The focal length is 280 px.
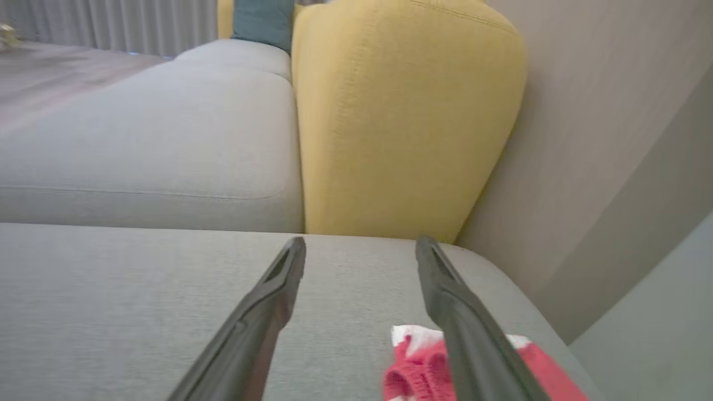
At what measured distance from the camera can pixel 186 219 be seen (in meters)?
0.449

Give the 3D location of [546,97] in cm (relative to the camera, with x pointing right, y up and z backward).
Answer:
(28.5, 18.9, -40.4)

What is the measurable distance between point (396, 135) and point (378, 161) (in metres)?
0.046

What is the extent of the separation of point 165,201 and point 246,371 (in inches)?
18.71

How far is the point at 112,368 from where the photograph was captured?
0.604 feet

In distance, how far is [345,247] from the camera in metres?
0.370

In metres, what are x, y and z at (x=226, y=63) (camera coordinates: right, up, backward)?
(-0.575, 0.706, -1.194)

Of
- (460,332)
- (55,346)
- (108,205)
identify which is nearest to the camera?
(460,332)

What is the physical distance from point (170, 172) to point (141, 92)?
1.401 feet

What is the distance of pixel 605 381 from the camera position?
0.540 m

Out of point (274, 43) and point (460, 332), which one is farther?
point (274, 43)

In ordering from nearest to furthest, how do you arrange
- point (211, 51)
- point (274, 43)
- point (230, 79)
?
point (230, 79) → point (211, 51) → point (274, 43)

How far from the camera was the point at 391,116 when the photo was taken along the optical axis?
37.5cm

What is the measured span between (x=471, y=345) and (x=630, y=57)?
43.2 cm

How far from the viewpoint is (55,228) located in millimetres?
301

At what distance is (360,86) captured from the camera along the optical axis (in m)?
0.357

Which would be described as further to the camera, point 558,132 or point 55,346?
point 558,132

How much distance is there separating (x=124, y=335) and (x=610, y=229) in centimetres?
53.7

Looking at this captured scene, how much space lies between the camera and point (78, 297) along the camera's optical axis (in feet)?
0.730

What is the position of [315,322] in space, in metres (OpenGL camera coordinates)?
(-0.038, -0.091, -0.252)

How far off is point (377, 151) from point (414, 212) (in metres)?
0.137

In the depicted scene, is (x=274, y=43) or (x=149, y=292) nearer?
(x=149, y=292)

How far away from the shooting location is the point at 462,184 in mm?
466
